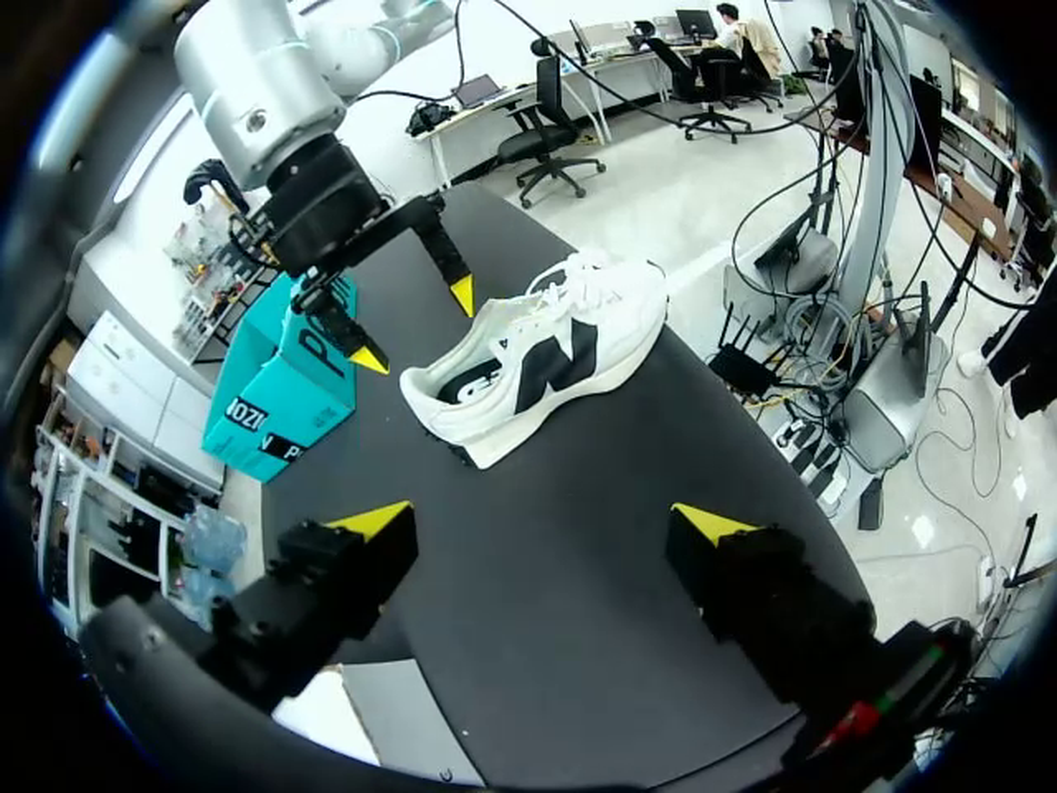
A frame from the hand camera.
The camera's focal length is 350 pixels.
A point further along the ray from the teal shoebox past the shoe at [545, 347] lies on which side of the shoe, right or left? Right
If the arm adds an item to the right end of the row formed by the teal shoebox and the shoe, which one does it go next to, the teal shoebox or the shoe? The shoe
